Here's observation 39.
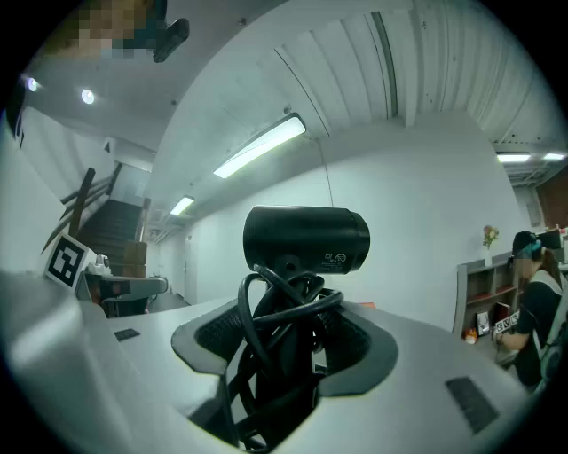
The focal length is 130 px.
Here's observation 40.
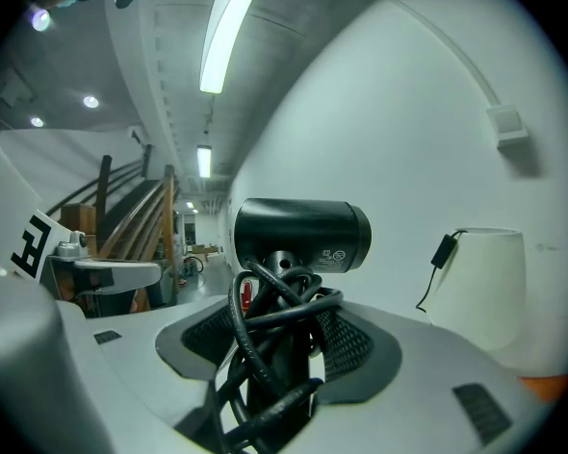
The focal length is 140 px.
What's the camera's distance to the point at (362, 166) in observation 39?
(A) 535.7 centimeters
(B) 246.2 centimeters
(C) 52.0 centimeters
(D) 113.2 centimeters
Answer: D
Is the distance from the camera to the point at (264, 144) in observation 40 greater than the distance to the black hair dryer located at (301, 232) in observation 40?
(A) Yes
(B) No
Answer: A
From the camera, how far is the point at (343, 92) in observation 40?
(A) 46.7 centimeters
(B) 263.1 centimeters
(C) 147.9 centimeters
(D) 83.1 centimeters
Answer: A
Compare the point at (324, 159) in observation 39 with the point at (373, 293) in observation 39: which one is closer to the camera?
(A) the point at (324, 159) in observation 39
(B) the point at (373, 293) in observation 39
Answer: B
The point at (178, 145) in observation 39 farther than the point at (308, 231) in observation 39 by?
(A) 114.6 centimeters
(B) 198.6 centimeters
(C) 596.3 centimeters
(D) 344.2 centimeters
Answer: A
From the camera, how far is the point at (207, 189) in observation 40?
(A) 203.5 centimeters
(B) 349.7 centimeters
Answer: B
